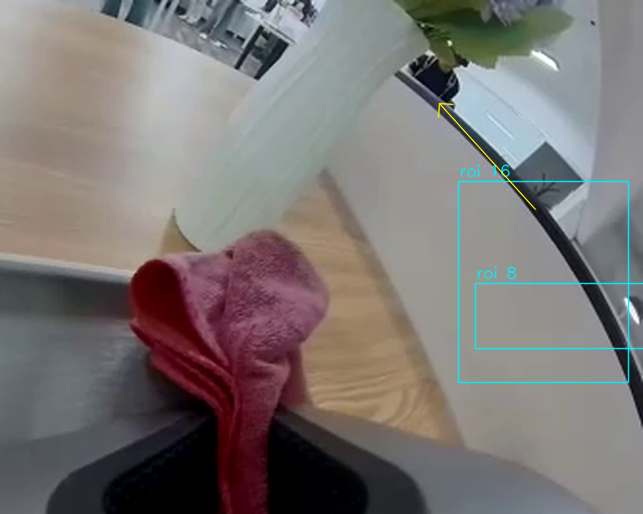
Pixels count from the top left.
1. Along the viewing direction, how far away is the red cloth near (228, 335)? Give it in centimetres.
9.7 cm.
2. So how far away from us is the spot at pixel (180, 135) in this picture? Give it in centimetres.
33.5 cm.
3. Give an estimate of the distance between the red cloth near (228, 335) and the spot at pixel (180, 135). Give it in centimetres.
33.8 cm.
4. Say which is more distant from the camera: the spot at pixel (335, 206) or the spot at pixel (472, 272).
The spot at pixel (335, 206).
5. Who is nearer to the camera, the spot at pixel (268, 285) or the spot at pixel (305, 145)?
The spot at pixel (268, 285).
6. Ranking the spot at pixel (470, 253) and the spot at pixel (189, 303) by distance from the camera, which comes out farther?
The spot at pixel (470, 253).
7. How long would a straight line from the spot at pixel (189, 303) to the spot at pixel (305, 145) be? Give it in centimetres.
14.3 cm.
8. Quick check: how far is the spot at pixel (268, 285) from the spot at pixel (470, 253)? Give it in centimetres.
39.5 cm.
